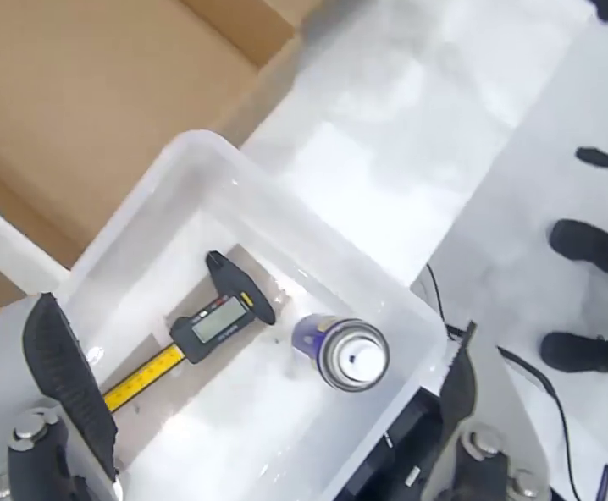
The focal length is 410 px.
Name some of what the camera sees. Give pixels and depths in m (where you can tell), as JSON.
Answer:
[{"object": "spray can", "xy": [351, 359], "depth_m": 0.216}, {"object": "clear tub", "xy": [190, 144]}]

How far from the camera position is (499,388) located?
100 millimetres

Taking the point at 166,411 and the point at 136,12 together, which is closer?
the point at 166,411

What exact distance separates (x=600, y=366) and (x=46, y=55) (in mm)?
1332

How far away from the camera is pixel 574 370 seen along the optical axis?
109.9 cm

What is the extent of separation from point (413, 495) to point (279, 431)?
2.128 ft

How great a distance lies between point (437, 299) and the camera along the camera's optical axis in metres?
1.110

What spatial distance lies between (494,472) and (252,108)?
0.894 feet

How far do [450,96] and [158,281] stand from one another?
290 mm

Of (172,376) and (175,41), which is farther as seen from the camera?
(175,41)

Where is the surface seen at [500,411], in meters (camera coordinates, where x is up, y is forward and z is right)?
(-0.038, 0.094, 0.047)

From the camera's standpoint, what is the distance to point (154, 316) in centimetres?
30.5

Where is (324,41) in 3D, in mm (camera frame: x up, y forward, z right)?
(171, 359, 17)

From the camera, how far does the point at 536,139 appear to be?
48.16 inches

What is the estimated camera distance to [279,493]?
299 mm

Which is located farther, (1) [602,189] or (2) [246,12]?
(1) [602,189]

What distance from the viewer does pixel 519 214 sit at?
118.1cm

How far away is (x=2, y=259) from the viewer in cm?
29.5
